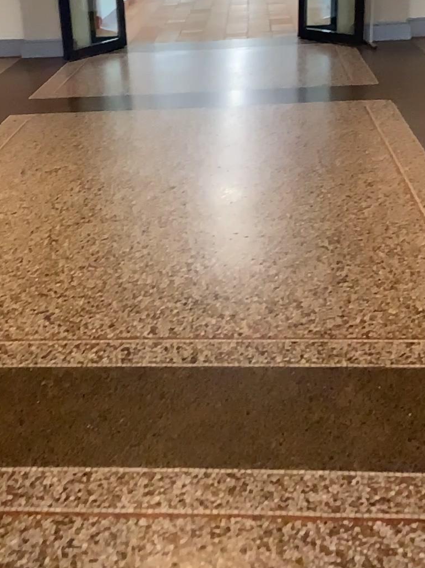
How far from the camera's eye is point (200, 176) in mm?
4657

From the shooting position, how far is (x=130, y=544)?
83.7 inches

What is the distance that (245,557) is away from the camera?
2080 millimetres

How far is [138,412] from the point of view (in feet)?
8.62

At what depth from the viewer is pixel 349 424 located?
2555 millimetres

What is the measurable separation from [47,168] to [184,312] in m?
2.00

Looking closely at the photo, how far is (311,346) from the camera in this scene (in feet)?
9.79

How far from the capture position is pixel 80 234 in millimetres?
3990

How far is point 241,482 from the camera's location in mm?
2323

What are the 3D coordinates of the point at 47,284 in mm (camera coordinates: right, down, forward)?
(-662, 2, 3499)

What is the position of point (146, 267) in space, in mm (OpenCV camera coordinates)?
(-272, -67, 3623)

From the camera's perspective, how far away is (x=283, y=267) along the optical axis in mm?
3581

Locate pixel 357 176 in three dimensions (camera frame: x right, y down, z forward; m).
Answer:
(0.74, -0.55, 4.54)
